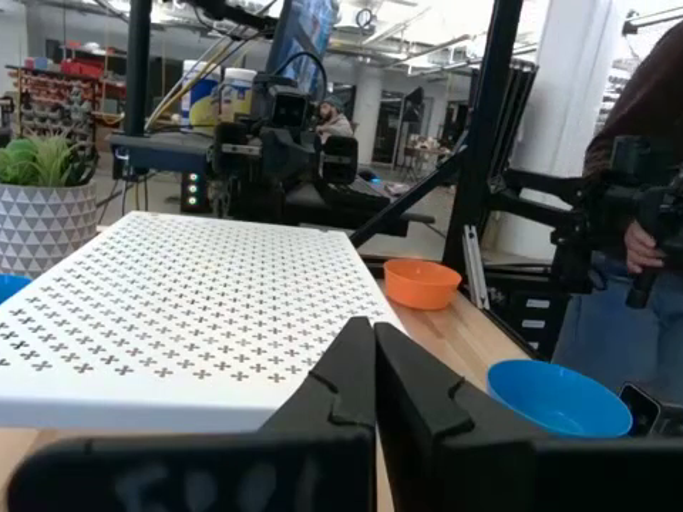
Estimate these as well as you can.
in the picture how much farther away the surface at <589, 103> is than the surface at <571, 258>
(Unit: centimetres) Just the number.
254.2
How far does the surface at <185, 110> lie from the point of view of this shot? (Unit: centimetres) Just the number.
116.7
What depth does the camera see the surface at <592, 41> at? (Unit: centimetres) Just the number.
335.5
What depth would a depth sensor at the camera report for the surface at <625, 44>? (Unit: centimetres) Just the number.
331.7
